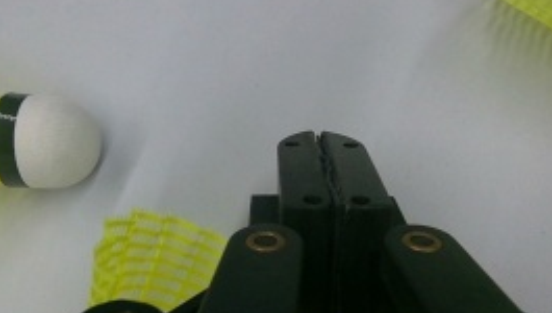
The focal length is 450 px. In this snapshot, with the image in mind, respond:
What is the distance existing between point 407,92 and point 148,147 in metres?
0.080

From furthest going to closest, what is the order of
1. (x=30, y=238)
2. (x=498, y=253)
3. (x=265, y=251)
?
(x=30, y=238) → (x=498, y=253) → (x=265, y=251)

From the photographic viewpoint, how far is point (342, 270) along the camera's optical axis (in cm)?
8.2

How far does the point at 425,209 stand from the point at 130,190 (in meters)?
0.086

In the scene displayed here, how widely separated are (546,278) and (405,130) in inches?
2.07

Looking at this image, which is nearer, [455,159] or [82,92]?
[455,159]

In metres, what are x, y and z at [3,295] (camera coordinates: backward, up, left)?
(-0.132, -0.041, 0.081)

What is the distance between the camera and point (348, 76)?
138 millimetres

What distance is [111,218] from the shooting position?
13.5 cm

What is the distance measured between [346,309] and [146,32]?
11.8 centimetres

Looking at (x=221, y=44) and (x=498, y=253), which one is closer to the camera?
(x=498, y=253)

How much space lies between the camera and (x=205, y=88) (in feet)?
0.477

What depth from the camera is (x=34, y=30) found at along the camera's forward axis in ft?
0.548

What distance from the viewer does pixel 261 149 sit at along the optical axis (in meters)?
0.134

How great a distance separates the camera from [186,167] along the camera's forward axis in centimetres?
13.7

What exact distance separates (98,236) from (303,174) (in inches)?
2.86

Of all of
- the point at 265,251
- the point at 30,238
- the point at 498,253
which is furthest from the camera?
the point at 30,238

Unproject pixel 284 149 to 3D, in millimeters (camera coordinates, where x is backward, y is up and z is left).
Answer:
(-105, 2, -2)

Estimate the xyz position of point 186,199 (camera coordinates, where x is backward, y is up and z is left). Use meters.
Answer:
(-0.133, -0.013, 0.026)

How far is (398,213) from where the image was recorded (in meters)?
0.086

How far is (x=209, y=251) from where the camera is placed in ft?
0.407

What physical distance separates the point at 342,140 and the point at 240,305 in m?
0.059

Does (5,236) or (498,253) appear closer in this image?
(498,253)
